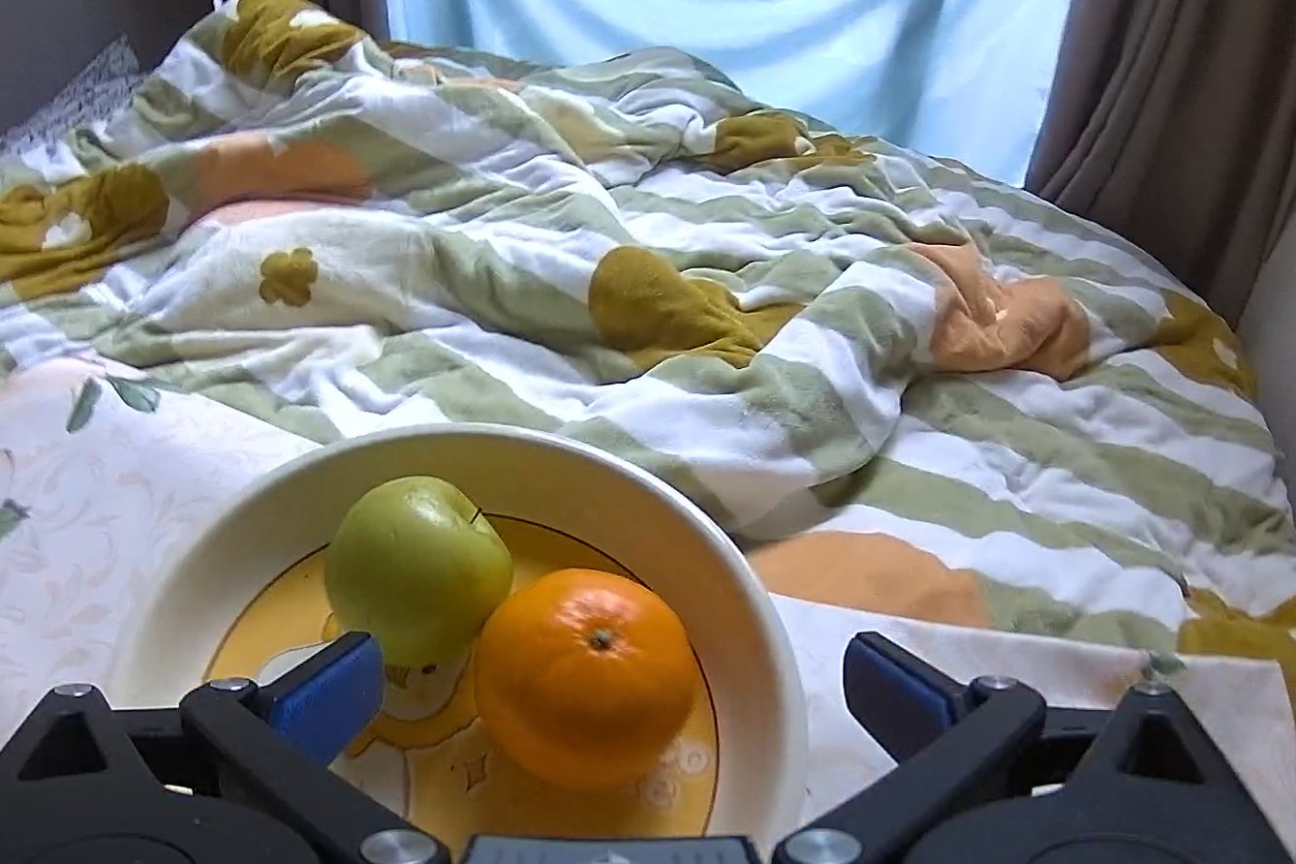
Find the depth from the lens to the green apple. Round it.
The green apple sits about 19 centimeters away.

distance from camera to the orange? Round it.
16 centimeters, roughly.

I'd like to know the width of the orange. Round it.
The orange: about 5 centimeters.

